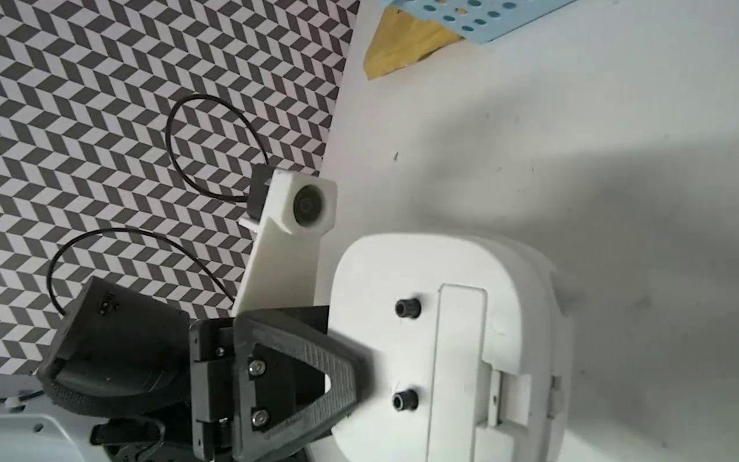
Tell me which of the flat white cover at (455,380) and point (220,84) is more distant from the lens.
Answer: Point (220,84) lies farther out.
